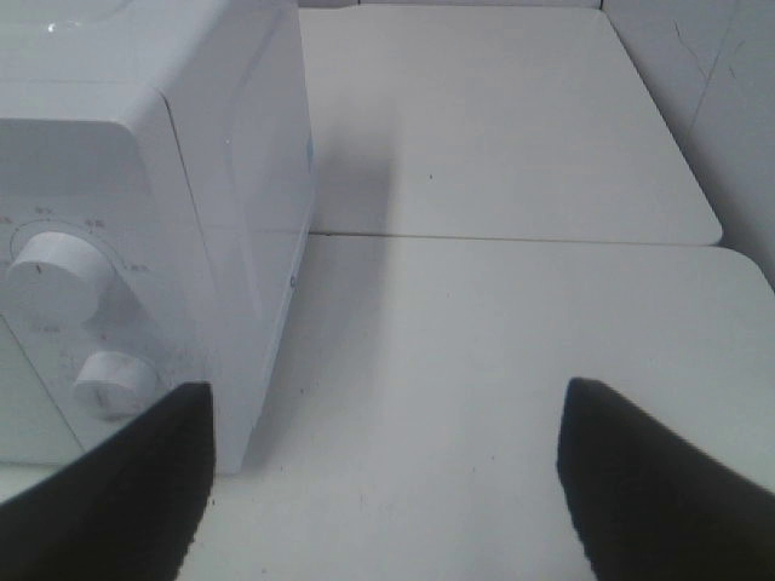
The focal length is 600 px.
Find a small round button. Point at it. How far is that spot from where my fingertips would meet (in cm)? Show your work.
Where the fingertips would meet: at (387, 423), depth ≈ 12.0 cm
Small round button: at (114, 387), depth ≈ 29.5 cm
Ahead = object depth − fingertip depth = 29.5 − 12.0 = 17.5 cm
Right of the fingertips ≈ -13.2 cm
Down from the fingertips ≈ 2.8 cm
Distance = √(ahead² + right² + down²) = √(17.5² + (-13.2)² + 2.8²) = 22.1 cm
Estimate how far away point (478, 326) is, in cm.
48.9
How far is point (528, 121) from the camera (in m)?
0.736
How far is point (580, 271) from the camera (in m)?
0.538
